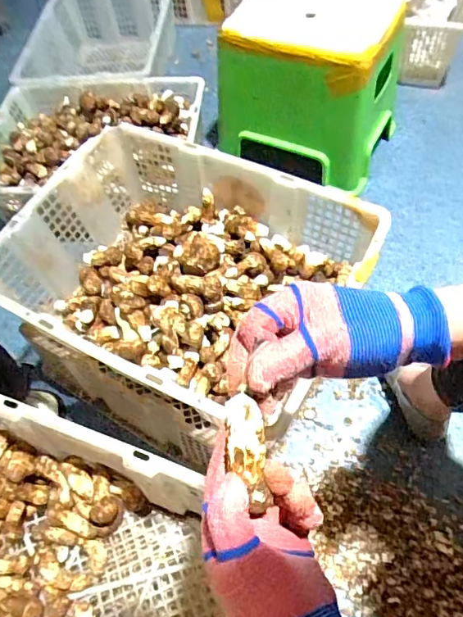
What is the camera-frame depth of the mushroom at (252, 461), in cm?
28.4
